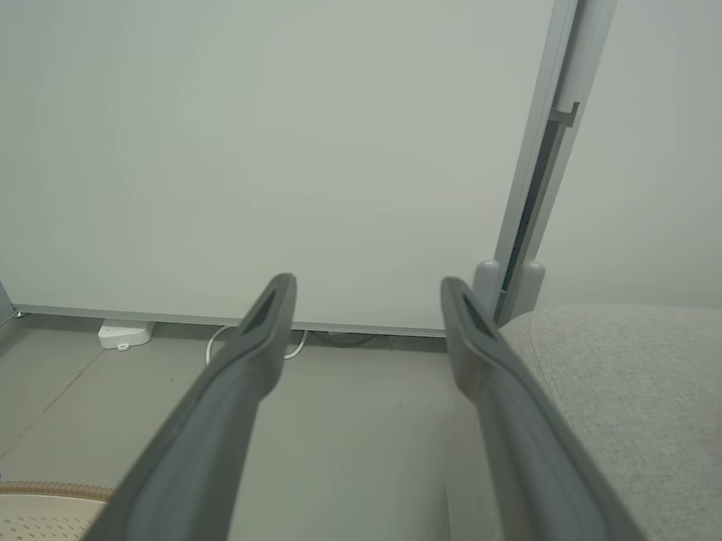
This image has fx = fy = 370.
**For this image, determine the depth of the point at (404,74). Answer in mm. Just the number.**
493

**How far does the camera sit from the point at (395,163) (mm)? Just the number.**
556

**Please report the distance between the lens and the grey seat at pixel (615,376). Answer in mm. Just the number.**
264

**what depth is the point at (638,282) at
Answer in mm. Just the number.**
638

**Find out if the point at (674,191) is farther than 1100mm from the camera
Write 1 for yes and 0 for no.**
0

